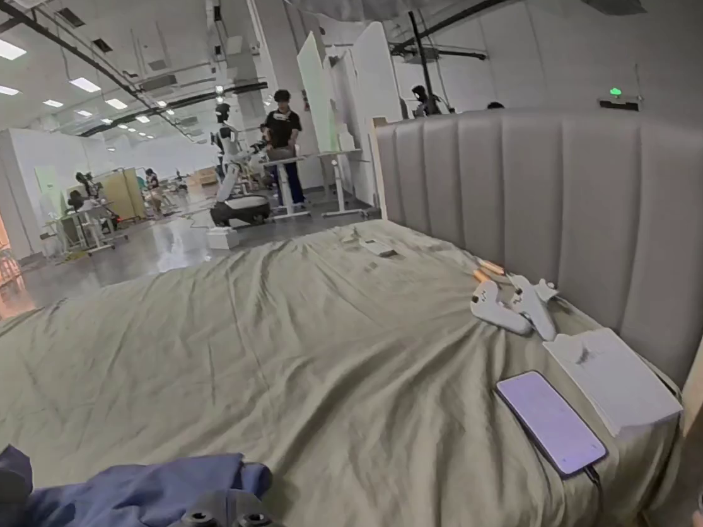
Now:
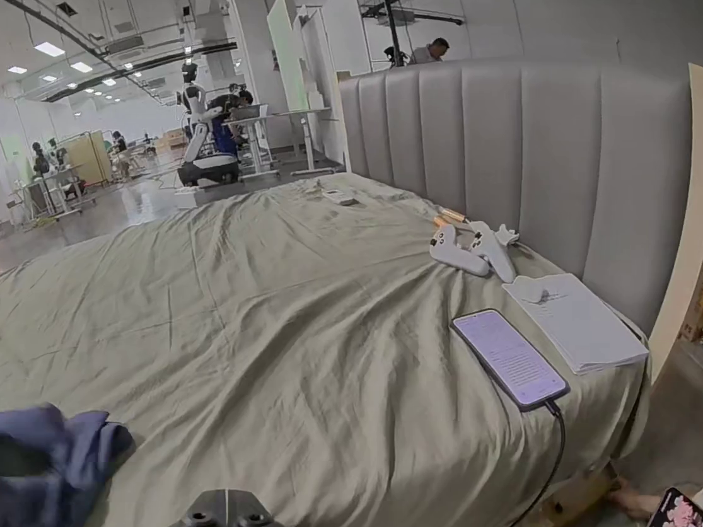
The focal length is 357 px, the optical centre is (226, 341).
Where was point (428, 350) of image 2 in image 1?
[473, 418]
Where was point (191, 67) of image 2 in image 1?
[223, 107]
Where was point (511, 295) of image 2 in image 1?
[552, 354]
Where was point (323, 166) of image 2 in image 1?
[354, 208]
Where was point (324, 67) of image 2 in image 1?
[354, 108]
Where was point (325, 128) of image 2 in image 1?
[355, 170]
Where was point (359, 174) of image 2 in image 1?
[395, 222]
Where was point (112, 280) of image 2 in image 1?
[151, 329]
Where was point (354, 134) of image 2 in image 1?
[391, 182]
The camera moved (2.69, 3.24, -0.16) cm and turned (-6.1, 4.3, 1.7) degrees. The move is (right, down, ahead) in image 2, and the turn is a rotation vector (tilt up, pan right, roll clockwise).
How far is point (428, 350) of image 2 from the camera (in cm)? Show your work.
In image 1: (473, 418)
Lens distortion: too large to triangulate
Estimated depth: about 37.4 cm
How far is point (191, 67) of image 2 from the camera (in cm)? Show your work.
In image 1: (223, 107)
Lens distortion: too large to triangulate
Estimated depth: about 339.6 cm
